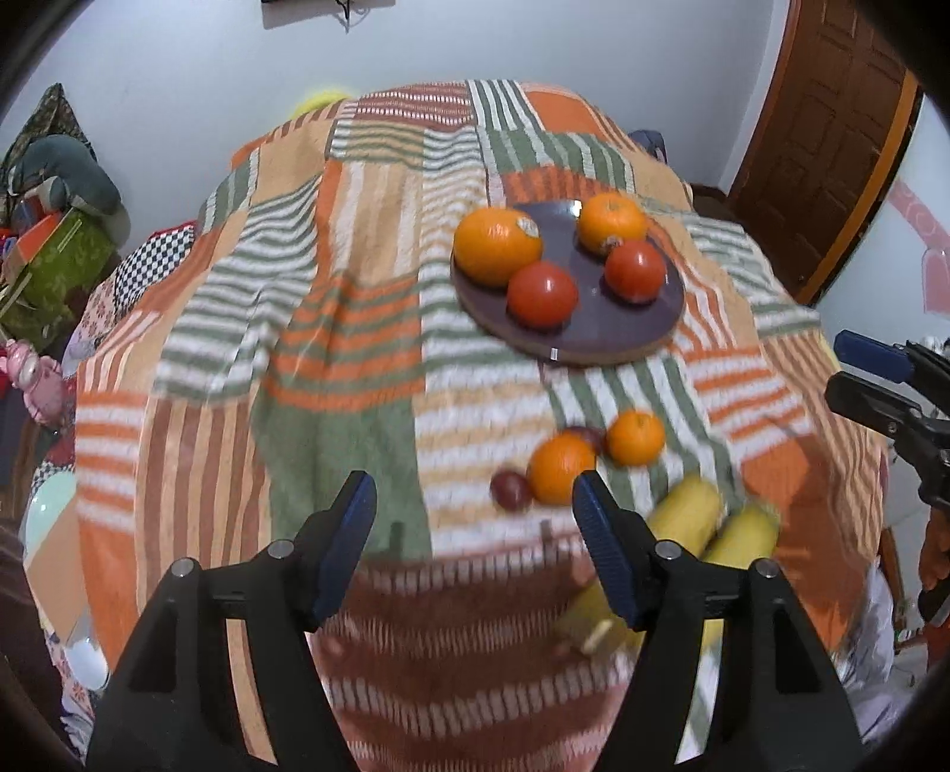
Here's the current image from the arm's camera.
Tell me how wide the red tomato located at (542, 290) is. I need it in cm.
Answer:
About 4.6 cm.
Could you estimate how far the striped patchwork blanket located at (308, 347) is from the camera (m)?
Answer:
About 0.234 m.
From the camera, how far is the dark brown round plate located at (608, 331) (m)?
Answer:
About 0.254 m.
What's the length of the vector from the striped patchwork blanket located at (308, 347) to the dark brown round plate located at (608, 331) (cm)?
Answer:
About 21.5 cm.
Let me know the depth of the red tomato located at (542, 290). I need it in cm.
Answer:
About 22.7 cm.
